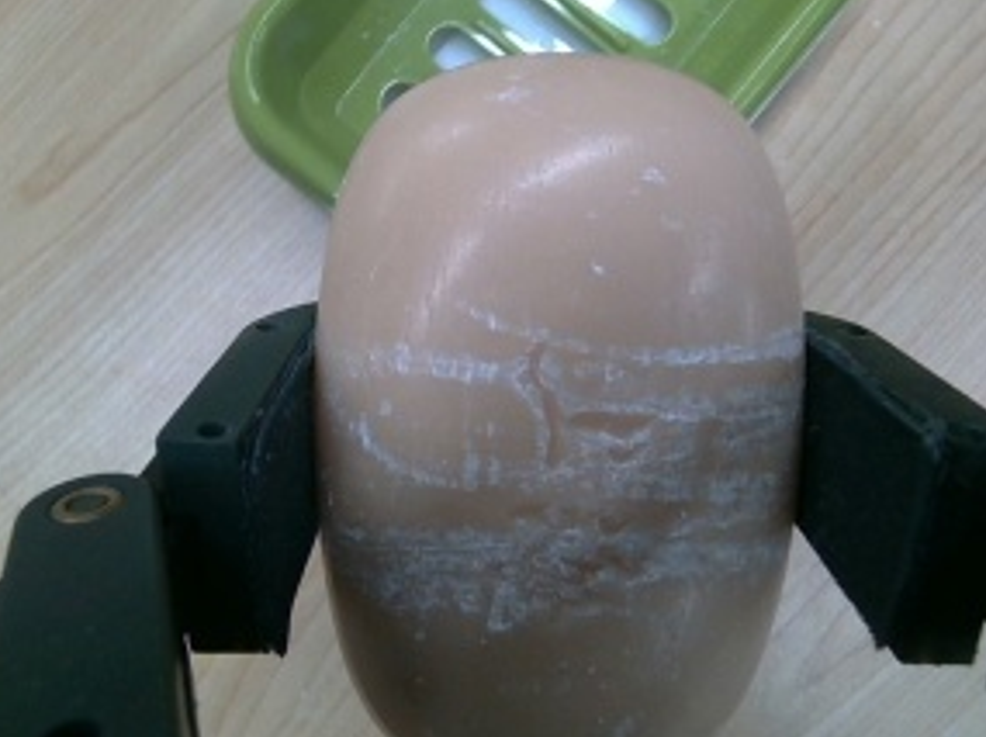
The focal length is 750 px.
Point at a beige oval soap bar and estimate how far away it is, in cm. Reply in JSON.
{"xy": [562, 340], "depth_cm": 6.6}
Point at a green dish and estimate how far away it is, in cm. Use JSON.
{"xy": [385, 8], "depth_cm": 16.6}
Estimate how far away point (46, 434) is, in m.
0.187
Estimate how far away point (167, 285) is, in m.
0.186
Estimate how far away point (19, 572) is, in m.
0.058
